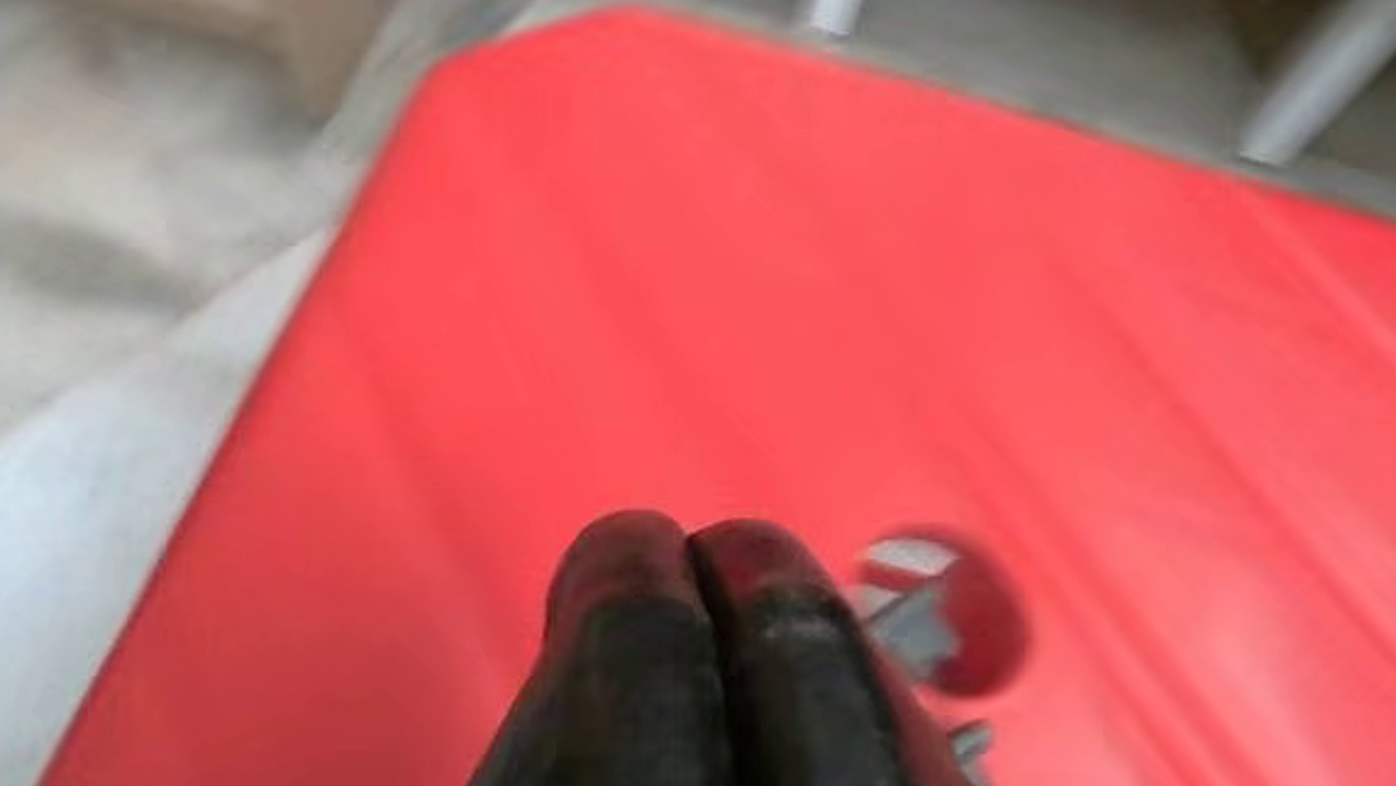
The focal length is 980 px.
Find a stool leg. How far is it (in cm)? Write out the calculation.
Location: (1363, 13)
Opposite edges: (1299, 41), (1354, 93)
Apparent span = √((1354 − 1299)² + (93 − 41)²) = 76 px
True span ≈ 6.3 cm
Distance from the camera = focal length × true span ÷ apparent span = 980 × 6.3 ÷ 76 = 81.2 cm
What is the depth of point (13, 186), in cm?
72.9
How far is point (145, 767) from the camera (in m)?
0.14
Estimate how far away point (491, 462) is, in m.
0.17
